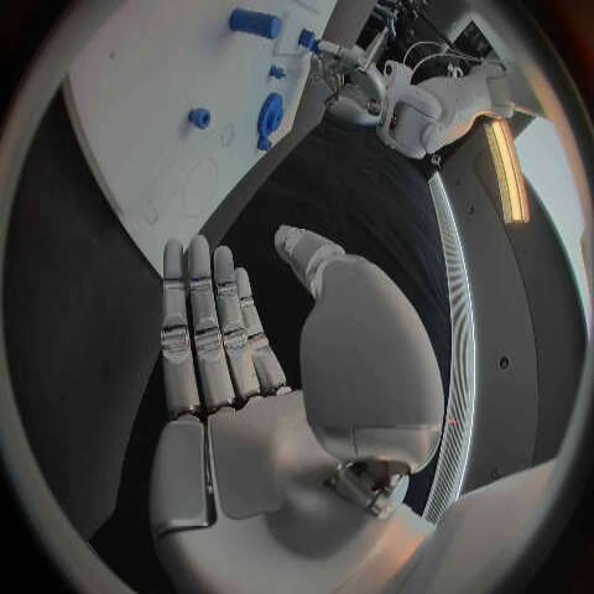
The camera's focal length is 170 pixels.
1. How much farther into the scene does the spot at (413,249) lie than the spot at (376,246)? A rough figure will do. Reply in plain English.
Roughly 18 centimetres farther from the camera.
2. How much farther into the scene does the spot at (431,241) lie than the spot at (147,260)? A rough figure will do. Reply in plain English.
Roughly 121 centimetres farther from the camera.
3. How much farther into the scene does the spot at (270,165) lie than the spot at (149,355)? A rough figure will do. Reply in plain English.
Roughly 17 centimetres farther from the camera.
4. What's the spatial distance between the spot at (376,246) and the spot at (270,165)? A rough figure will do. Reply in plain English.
Straight line: 85 centimetres.
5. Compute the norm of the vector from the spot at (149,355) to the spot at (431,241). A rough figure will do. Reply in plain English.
approx 210 centimetres
